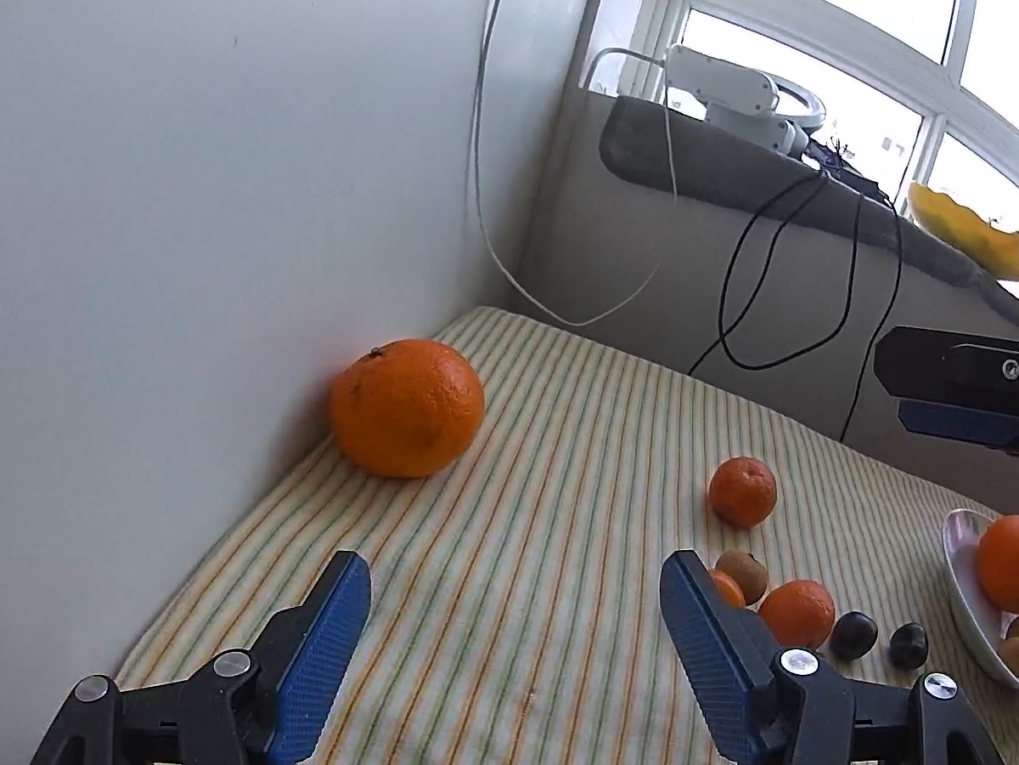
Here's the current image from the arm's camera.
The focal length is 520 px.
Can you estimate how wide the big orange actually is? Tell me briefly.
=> I'd put it at 7.0cm.
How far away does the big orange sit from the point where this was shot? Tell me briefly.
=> I'd say 21.2cm.
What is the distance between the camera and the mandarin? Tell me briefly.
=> 25.0cm.
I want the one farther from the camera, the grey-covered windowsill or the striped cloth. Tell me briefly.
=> The grey-covered windowsill is further.
